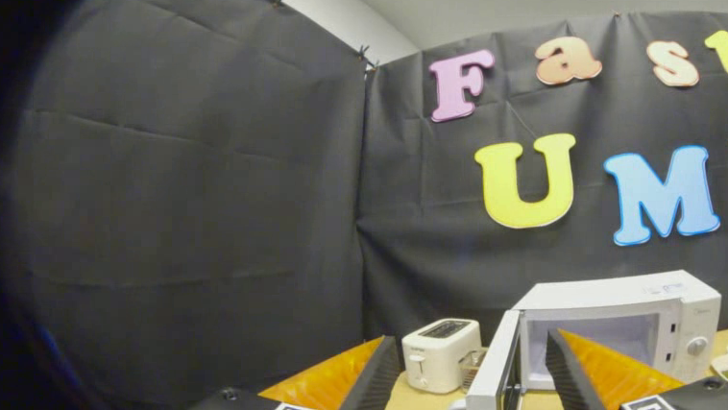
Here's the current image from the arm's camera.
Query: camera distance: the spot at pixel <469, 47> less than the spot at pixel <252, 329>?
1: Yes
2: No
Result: 2
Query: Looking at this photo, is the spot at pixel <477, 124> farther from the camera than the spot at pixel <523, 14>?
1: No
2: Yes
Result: 1
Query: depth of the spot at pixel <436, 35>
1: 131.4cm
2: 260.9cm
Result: 2
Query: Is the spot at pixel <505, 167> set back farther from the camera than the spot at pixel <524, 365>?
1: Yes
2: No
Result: 1
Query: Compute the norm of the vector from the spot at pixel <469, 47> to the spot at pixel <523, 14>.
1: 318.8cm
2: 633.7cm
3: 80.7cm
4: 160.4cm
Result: 4
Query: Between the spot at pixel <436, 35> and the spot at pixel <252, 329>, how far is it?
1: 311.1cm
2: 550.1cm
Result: 1
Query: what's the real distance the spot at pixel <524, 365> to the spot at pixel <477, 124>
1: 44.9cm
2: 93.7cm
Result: 2
